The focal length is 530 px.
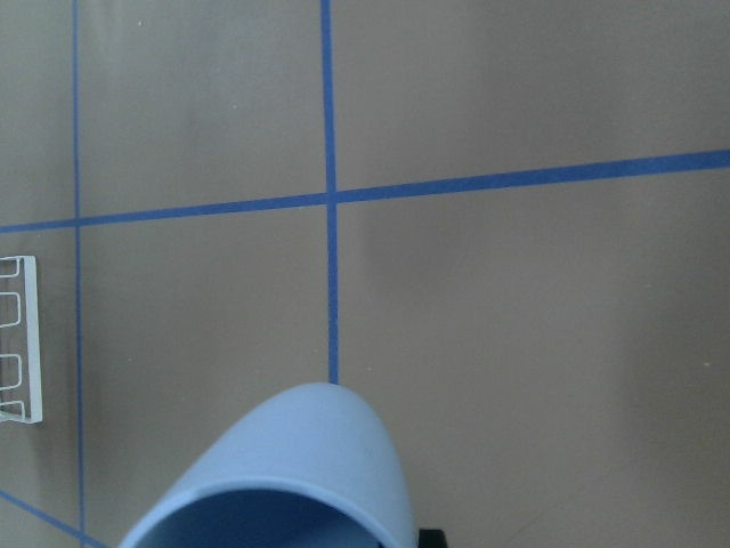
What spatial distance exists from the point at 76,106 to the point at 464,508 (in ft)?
2.078

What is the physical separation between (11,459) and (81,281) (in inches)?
12.95

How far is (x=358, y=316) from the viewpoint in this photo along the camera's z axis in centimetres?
42.1

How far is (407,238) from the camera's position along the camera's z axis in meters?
0.395

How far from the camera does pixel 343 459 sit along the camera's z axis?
131 millimetres

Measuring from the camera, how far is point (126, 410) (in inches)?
23.69

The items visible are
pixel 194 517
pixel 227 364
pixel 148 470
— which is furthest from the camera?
pixel 148 470

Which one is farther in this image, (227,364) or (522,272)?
(227,364)

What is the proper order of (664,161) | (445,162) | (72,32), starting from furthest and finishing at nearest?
(72,32) > (445,162) > (664,161)

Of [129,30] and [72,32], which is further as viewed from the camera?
[72,32]

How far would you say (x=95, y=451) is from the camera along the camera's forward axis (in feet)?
2.100

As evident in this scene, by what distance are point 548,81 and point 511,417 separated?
221mm

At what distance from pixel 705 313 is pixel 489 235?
0.133 meters

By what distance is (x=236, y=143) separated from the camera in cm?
49.5

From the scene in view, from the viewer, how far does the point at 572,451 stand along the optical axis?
1.088ft

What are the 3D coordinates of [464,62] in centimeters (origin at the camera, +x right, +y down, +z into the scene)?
(7.0, -14.7, 36.8)

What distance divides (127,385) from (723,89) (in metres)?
0.608

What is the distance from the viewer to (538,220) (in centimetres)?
34.2

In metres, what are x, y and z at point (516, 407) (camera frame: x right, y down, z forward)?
(0.101, 0.090, 0.351)

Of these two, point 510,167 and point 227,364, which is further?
point 227,364

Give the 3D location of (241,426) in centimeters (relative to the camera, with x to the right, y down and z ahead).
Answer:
(-3.4, 4.2, 14.5)

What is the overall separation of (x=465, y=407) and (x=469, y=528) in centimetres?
8.5

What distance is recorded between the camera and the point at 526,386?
0.347 meters
